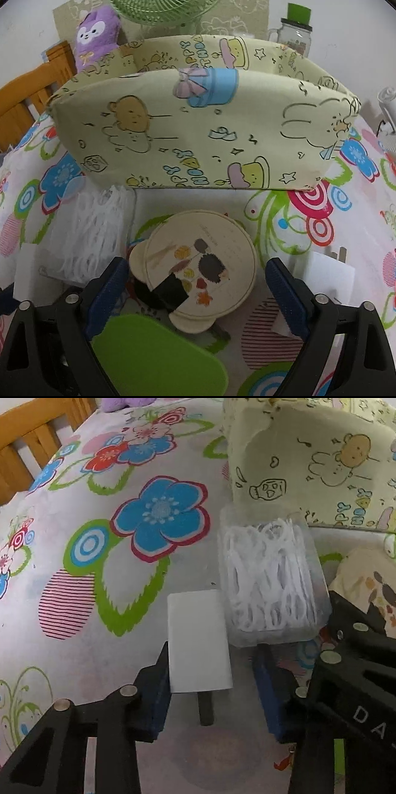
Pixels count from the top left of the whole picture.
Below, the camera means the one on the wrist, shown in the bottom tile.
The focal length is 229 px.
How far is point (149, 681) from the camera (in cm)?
8.4
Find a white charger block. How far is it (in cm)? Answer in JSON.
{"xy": [198, 639], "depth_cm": 9.3}
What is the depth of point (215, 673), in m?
0.087
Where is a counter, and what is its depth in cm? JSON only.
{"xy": [63, 612], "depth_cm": 14.1}
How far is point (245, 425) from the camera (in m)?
0.098
